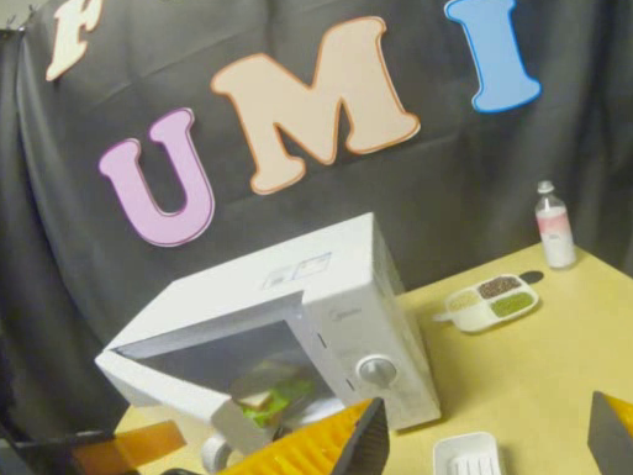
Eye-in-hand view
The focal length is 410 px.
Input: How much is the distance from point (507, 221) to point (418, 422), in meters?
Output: 0.552m.
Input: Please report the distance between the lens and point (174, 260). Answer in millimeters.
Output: 915mm.
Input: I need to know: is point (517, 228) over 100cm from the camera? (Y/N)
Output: N.
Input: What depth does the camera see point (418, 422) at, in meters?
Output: 0.434m.
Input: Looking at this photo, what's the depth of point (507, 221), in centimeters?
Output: 78.4cm.
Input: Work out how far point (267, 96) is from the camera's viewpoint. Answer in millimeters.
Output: 774mm.
